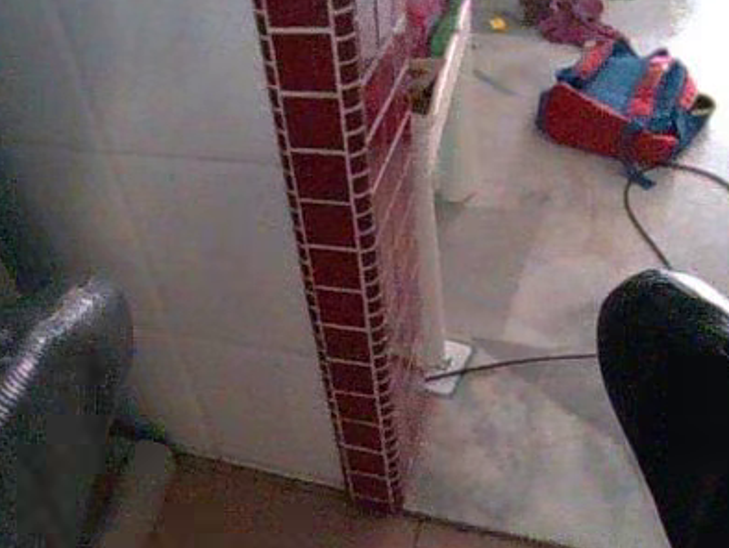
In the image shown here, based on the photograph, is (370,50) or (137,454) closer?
(370,50)

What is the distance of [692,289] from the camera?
91mm

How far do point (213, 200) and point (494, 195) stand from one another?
0.713 m

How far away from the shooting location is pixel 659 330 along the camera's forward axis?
0.088 metres

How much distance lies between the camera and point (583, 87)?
1412mm

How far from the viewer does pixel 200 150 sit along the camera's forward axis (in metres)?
0.600

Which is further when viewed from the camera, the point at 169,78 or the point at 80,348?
the point at 169,78

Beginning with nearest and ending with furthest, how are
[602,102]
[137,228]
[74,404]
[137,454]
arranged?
[74,404] → [137,228] → [137,454] → [602,102]

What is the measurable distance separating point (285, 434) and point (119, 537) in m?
0.222

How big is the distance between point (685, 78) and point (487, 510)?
35.05 inches

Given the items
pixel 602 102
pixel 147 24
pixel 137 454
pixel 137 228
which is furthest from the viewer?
pixel 602 102

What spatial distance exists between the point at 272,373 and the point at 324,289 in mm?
167

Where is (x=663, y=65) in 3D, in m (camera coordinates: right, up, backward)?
(0.540, 0.378, -1.391)

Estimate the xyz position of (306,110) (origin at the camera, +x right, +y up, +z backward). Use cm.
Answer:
(-4.2, 11.8, -53.8)

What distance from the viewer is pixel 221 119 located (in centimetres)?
57.4

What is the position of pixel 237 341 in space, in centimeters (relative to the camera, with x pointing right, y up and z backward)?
(-13.0, -6.9, -76.9)

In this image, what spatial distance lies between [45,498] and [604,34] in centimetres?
166.1

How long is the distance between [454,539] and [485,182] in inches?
24.67

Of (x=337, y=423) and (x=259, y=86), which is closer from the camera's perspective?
(x=259, y=86)

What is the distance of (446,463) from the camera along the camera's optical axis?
928 millimetres

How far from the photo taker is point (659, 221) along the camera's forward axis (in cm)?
116.5

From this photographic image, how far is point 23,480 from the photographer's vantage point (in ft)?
0.219

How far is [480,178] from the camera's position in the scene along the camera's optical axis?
129.3 cm
